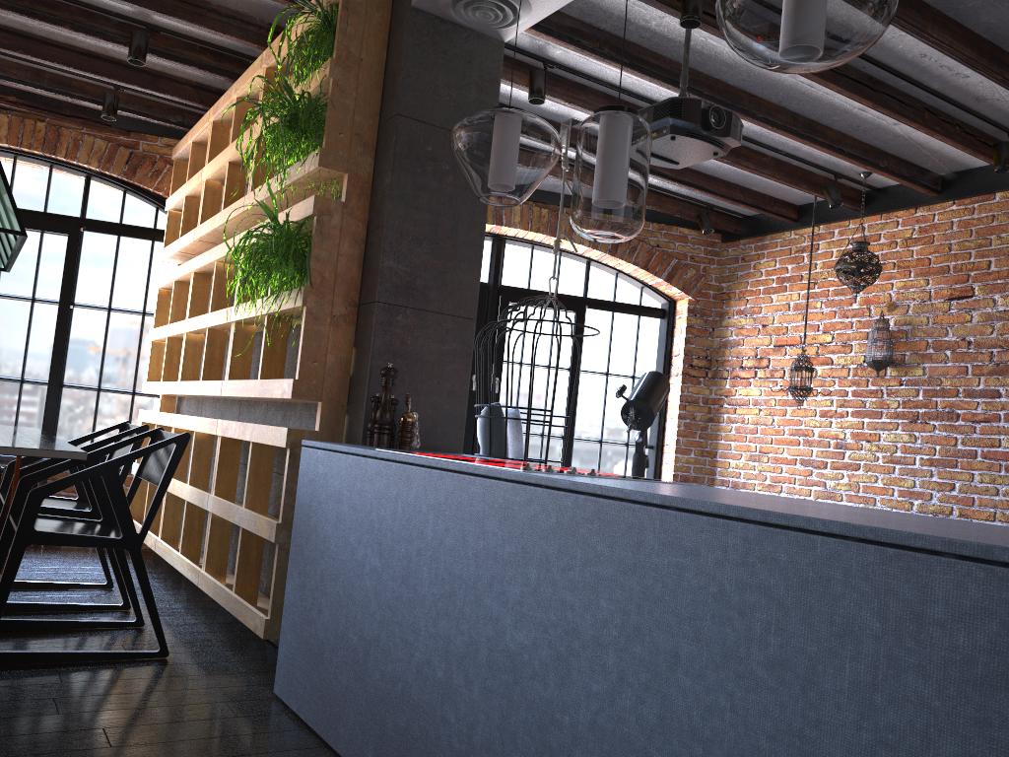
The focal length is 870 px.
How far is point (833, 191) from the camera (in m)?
5.268
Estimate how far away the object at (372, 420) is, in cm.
296.7
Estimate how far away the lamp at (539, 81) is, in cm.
416.4
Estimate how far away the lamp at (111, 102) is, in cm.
504.7
